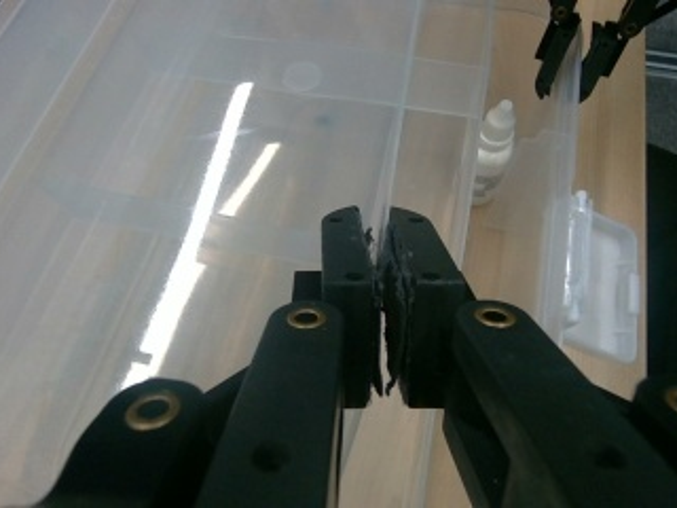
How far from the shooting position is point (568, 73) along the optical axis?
0.790ft

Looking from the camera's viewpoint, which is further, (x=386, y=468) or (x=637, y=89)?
(x=637, y=89)

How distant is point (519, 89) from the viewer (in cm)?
35.8

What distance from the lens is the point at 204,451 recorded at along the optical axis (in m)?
0.061

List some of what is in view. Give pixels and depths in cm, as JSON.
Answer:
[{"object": "bottle", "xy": [496, 149], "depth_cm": 26.4}]

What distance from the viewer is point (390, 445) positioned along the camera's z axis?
0.849 feet

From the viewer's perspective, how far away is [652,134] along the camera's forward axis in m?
1.043

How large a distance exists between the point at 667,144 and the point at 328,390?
1.249 metres

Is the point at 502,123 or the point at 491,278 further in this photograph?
the point at 491,278

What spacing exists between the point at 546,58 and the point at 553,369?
0.761 ft

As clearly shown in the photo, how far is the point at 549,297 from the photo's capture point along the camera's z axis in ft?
0.622

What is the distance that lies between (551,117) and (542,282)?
0.336 feet

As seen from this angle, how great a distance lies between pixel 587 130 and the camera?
33.8 cm

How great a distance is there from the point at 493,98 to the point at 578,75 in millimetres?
131

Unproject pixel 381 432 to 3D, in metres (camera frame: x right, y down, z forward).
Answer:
(0.025, 0.102, 0.262)

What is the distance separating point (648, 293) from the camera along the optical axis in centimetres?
32.2

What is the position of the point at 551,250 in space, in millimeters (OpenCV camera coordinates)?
(94, -1, 202)

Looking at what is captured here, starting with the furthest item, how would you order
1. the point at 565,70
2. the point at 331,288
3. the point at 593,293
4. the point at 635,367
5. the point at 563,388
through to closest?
the point at 635,367
the point at 565,70
the point at 593,293
the point at 331,288
the point at 563,388
